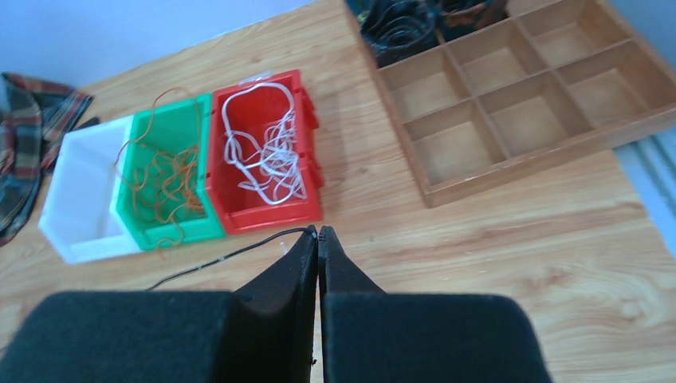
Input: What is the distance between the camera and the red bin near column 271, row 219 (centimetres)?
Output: 39.8
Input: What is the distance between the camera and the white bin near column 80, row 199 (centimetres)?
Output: 48.2
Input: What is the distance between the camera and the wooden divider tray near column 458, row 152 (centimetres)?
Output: 39.9
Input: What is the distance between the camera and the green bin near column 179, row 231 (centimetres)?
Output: 41.7
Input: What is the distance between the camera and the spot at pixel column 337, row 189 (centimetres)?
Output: 42.8
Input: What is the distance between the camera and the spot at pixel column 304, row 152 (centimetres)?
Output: 36.9
